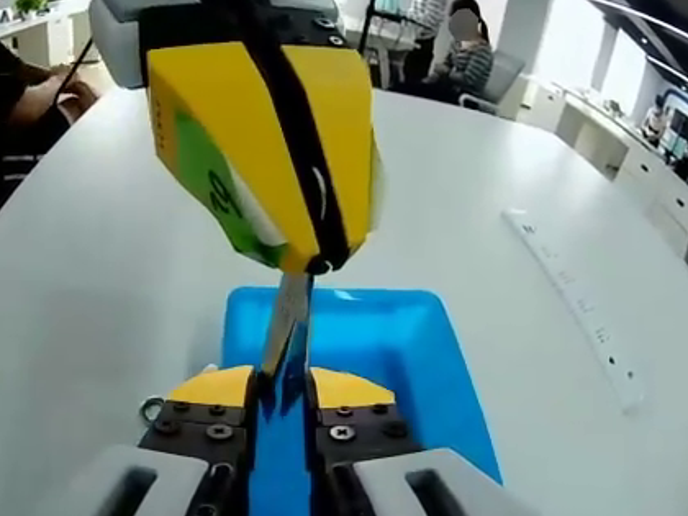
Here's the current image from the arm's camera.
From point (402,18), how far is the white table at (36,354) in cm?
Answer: 195.6 cm
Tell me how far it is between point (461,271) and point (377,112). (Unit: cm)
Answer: 38.7 cm
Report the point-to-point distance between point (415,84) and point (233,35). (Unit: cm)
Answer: 235.0 cm
